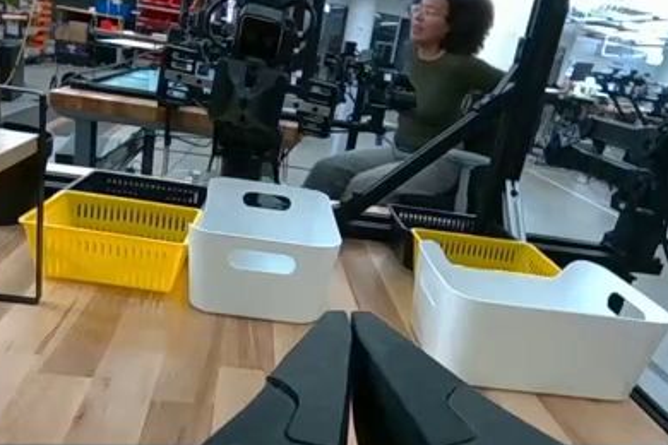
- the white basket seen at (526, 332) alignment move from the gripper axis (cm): right 16.5; down 16.4
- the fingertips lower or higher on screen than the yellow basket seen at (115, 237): lower
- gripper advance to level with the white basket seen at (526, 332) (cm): 29.8
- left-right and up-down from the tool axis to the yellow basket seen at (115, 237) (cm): left 18.8; down 11.4
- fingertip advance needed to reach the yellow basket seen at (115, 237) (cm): 38.6
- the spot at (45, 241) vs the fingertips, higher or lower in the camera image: higher
